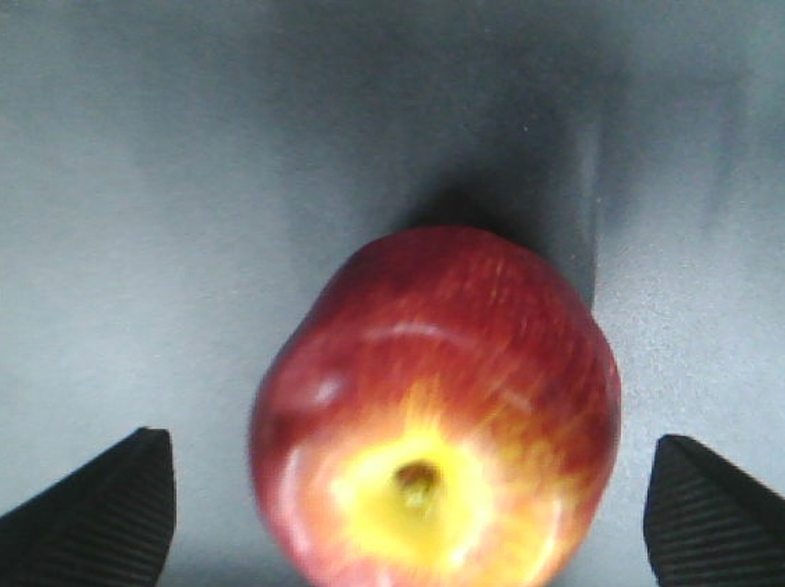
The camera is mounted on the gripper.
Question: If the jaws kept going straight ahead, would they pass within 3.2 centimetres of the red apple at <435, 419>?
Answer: yep

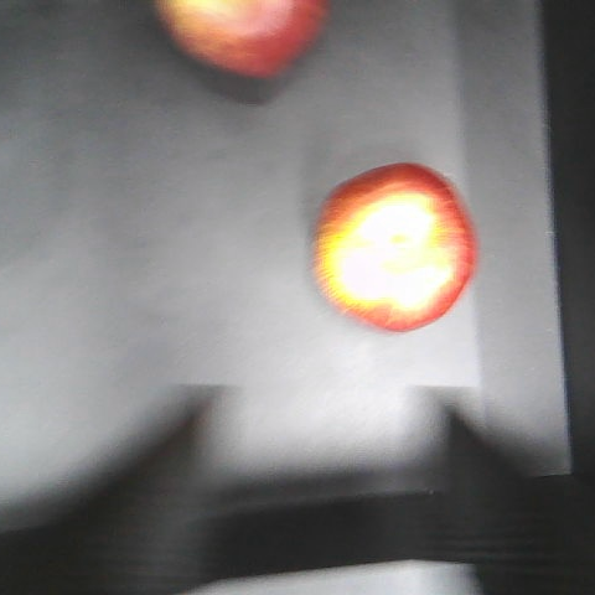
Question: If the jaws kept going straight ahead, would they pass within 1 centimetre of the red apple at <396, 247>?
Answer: nope

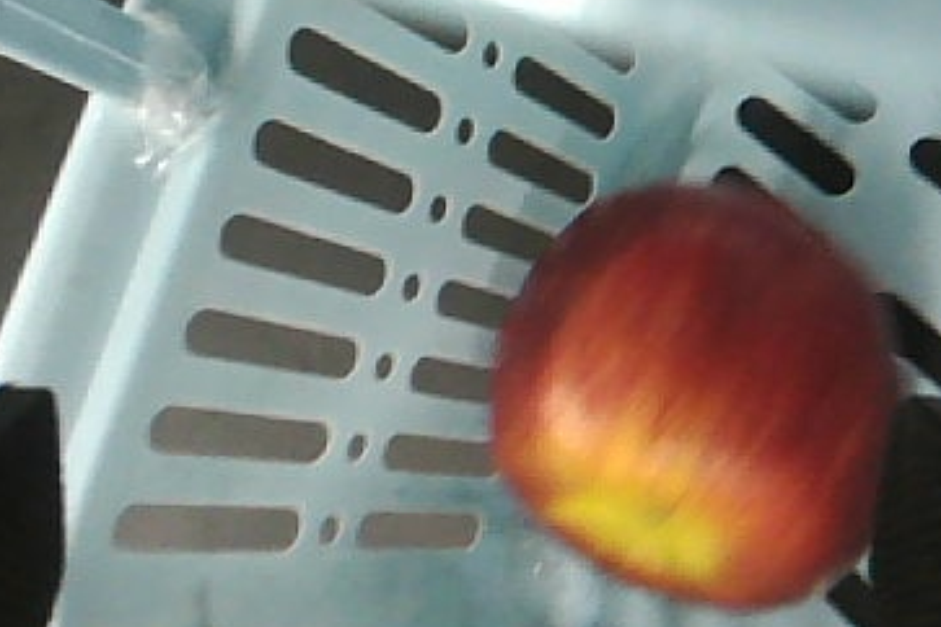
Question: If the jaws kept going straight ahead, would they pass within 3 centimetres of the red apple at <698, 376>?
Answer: nope

